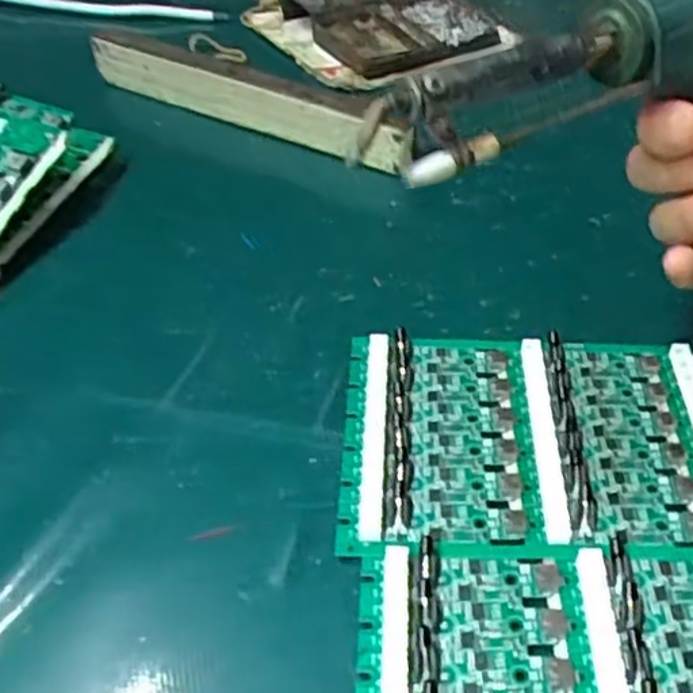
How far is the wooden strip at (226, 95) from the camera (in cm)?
46.8
